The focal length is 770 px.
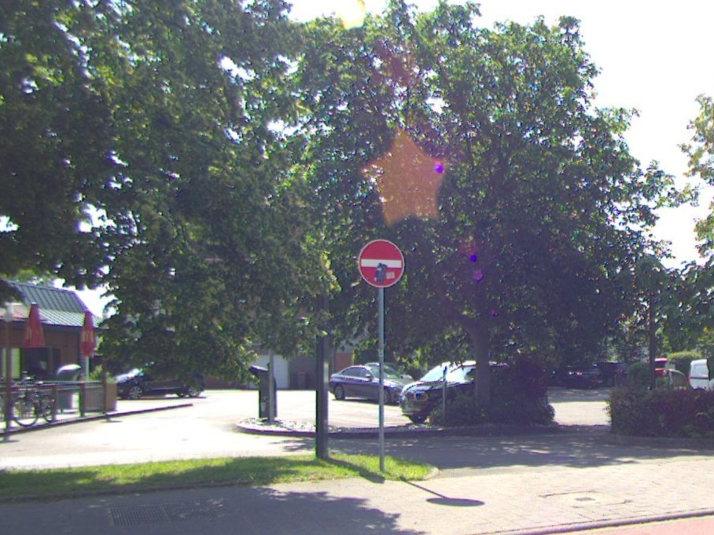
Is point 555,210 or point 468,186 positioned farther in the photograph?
point 468,186

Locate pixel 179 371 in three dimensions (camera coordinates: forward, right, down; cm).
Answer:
(955, -201, 119)

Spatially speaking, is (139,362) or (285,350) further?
(139,362)

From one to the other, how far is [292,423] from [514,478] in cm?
1039

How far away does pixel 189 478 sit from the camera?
890 cm

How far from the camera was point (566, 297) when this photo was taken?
18.3 m

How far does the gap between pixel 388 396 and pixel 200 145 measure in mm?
22864

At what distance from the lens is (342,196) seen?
17.6 metres

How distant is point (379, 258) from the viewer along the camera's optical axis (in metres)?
10.2

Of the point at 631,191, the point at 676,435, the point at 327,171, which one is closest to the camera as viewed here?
the point at 676,435

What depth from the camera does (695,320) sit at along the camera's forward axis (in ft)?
45.7

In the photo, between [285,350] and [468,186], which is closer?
[285,350]

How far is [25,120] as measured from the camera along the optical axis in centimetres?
892

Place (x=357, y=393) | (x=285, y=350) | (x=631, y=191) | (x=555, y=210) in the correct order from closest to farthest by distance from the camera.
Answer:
(x=285, y=350) → (x=555, y=210) → (x=631, y=191) → (x=357, y=393)

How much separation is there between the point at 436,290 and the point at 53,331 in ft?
101

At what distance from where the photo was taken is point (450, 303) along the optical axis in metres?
20.1

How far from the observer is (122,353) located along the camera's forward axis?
371 inches

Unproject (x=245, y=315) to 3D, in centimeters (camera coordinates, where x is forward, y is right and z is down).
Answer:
(883, -118, 52)

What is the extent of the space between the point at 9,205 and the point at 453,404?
473 inches

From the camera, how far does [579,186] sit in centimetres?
1843

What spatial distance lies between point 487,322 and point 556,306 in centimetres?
280

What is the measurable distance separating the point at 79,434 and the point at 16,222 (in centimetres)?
928

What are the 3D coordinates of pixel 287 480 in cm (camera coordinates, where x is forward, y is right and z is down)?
(879, -76, 229)
